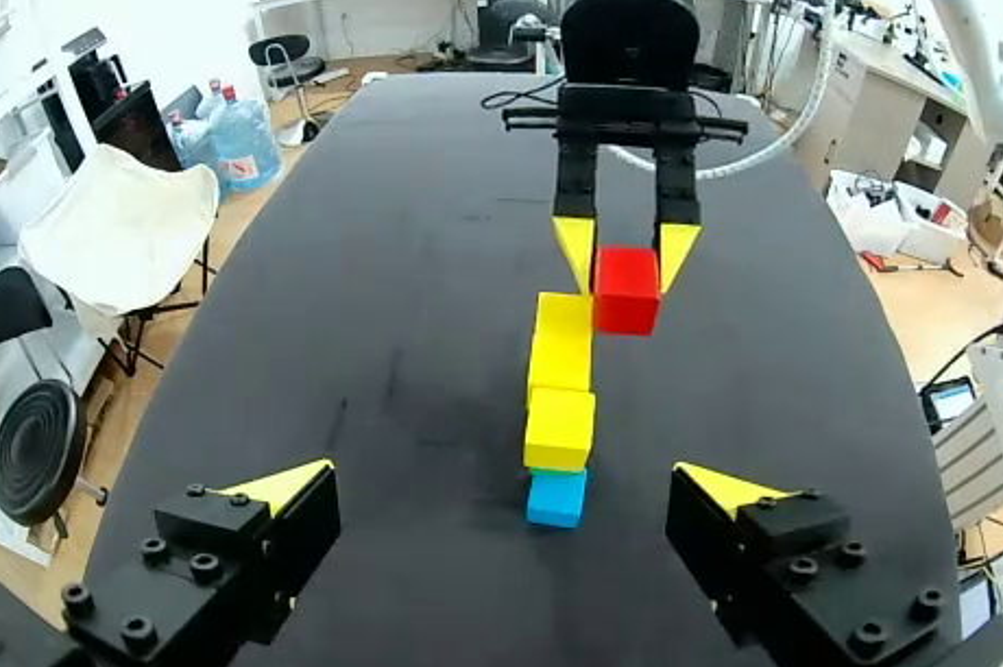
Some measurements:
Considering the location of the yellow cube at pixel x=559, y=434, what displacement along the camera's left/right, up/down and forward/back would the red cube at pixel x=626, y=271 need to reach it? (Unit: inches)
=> left: 1.3 in, down: 3.0 in, back: 0.2 in
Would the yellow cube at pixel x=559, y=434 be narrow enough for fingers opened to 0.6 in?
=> no
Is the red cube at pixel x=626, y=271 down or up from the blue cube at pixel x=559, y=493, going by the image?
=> up
